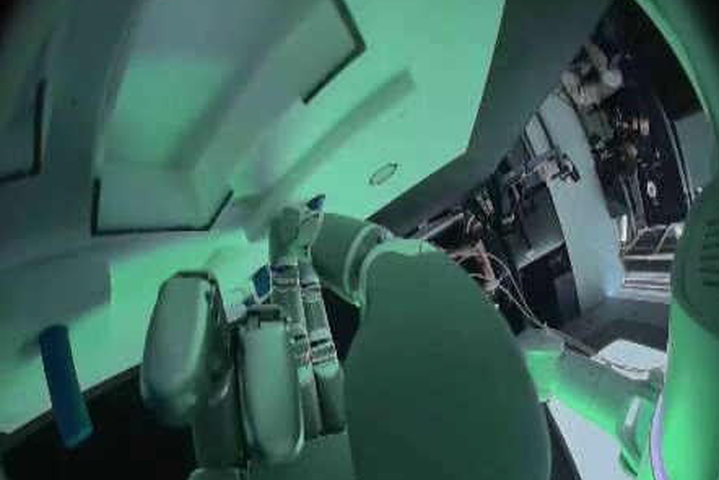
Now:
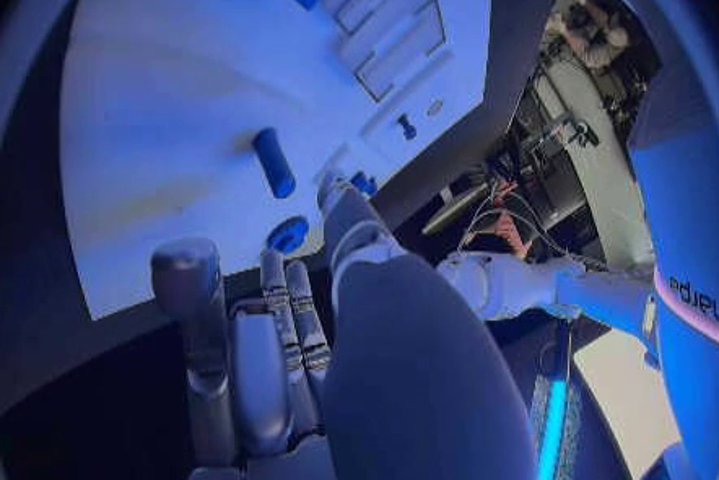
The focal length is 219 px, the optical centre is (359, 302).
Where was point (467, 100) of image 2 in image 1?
[443, 152]
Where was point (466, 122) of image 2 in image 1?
[439, 175]
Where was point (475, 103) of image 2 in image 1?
[455, 154]
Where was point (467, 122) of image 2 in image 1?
[442, 174]
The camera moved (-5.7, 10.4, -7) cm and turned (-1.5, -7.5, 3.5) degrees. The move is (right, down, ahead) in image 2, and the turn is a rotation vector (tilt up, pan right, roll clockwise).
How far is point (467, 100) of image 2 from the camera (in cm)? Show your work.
Match in image 1: (443, 152)
Lens distortion: too large to triangulate
Estimated depth ≈ 23.1 cm
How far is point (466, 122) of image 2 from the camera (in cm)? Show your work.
Match in image 1: (439, 175)
Lens distortion: too large to triangulate
Estimated depth ≈ 30.0 cm
